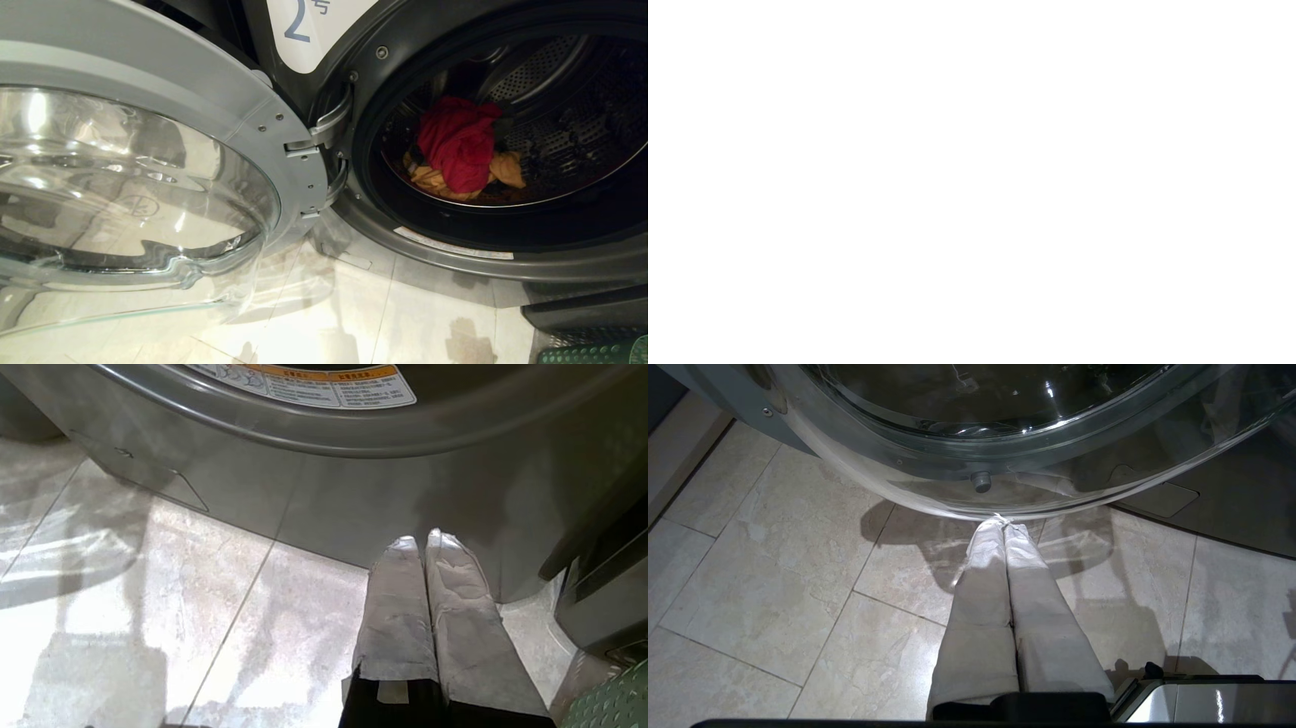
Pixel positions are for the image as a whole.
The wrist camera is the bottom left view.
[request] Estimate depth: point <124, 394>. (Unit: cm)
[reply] 48.7 cm
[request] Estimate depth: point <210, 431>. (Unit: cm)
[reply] 47.8 cm
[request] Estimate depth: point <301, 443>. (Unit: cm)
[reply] 43.2 cm
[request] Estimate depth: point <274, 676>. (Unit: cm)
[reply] 64.9 cm
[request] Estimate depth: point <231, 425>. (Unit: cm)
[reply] 45.3 cm
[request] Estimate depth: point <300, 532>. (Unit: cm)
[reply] 64.6 cm
